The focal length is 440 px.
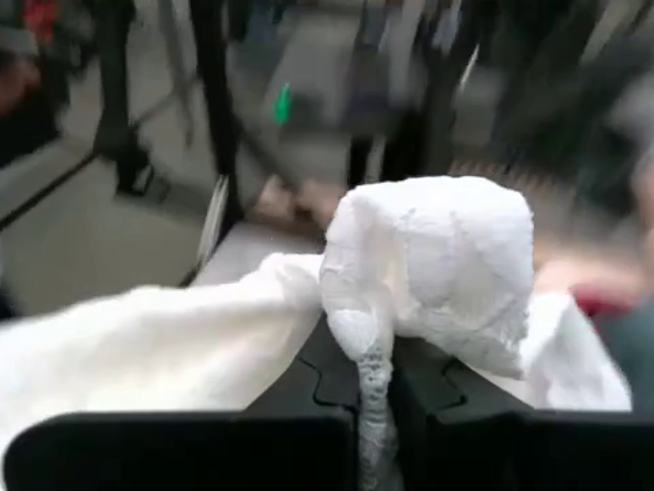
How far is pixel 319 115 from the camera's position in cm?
111.1

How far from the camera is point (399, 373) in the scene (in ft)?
0.228

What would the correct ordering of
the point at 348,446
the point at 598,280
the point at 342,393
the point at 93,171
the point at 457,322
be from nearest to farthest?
the point at 348,446, the point at 342,393, the point at 457,322, the point at 598,280, the point at 93,171

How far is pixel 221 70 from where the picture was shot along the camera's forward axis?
0.653m

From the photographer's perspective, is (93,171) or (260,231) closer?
(260,231)

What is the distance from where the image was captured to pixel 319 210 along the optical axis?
0.843 metres

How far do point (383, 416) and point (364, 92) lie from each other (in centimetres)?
123.4

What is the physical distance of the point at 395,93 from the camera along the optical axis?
3.942ft

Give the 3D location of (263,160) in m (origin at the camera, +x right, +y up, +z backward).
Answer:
(-0.114, 0.152, -0.785)

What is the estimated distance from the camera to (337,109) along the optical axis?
1.135 meters

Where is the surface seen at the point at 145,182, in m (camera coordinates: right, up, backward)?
(-0.387, 0.135, -0.927)

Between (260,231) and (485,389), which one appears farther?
(260,231)

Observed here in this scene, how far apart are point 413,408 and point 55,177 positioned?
9.026 ft

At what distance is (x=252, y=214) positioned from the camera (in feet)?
2.976

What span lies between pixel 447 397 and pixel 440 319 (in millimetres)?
25

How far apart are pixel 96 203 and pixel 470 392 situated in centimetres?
241.6

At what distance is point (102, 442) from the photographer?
0.113 ft
